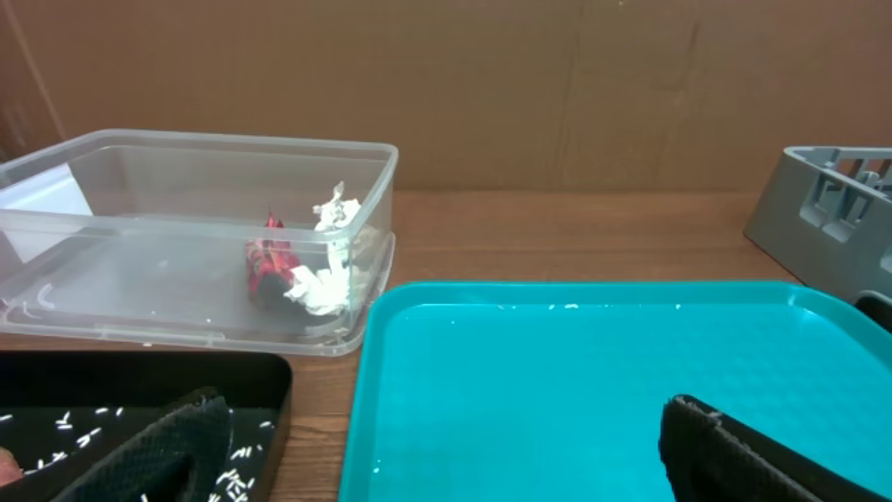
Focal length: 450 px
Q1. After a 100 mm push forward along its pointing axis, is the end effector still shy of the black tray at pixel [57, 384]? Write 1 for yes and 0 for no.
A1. 1

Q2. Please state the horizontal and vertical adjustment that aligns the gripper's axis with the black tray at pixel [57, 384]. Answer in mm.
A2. left 245, down 127

